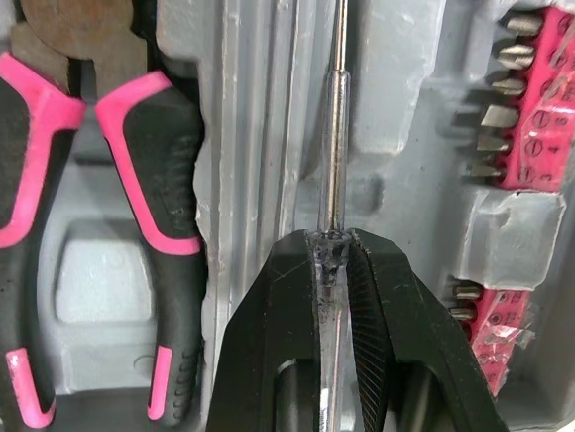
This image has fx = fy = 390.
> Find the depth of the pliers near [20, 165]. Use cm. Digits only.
8.7
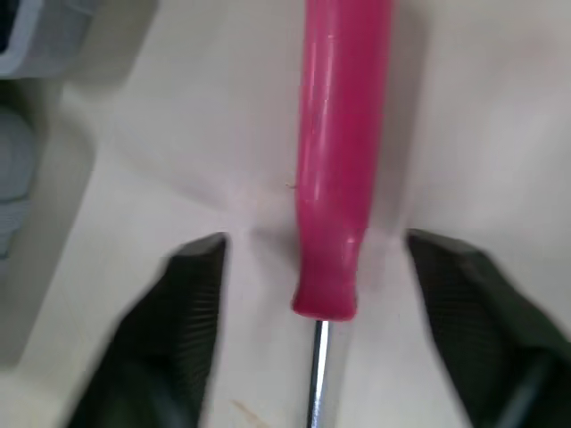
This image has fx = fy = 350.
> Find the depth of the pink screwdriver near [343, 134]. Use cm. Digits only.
9.0
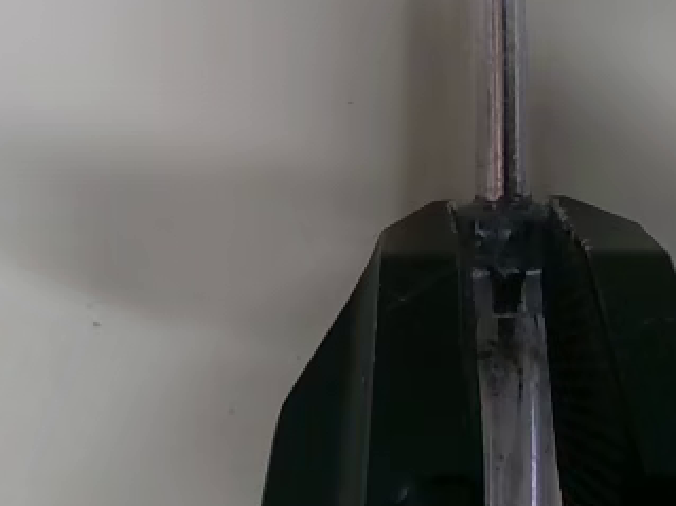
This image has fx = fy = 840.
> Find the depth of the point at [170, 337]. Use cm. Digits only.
10.0
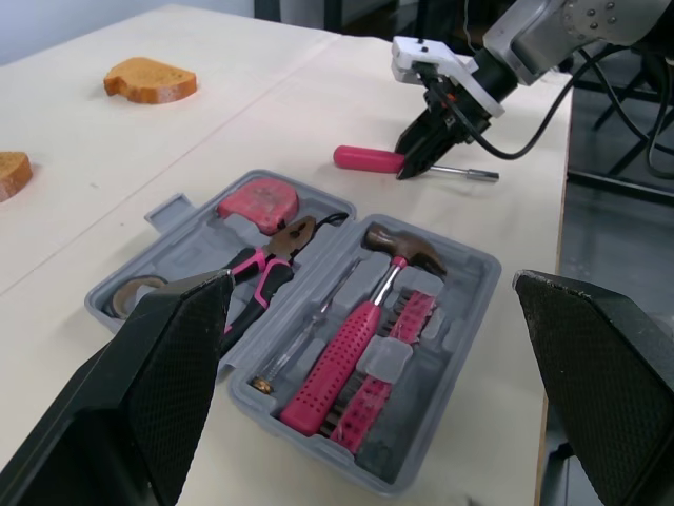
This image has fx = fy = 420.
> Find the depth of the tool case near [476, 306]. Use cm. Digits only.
29.7
